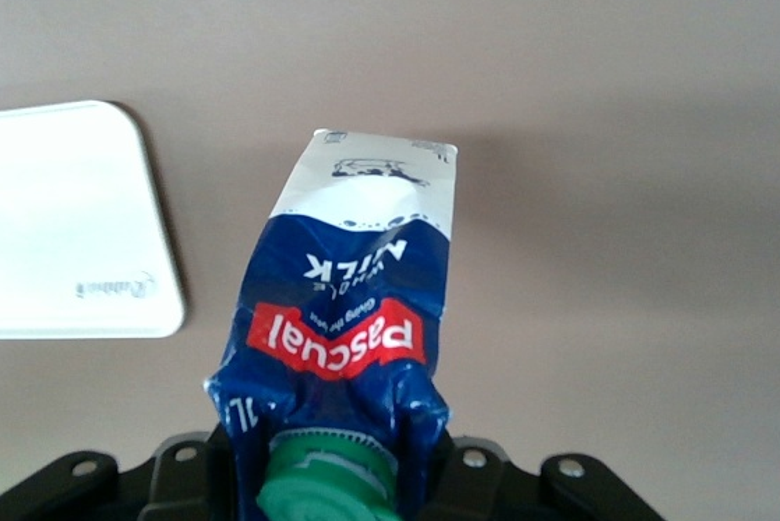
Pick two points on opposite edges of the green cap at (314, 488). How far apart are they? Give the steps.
Physical size ≈ 3.0 cm
Endpoints: (261, 488), (395, 488)
Size in pixels = 395 - 261 = 134 px
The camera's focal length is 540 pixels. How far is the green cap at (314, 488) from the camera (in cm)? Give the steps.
Depth = focal length * physical size / size in pixels = 540 * 3.0 / 134 = 12.1 cm
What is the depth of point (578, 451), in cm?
49.3
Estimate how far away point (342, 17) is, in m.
0.390
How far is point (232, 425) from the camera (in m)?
0.126
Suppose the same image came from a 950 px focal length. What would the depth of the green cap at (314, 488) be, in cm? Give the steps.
Depth = focal length * physical size / size in pixels = 950 * 3.0 / 134 = 21.3 cm
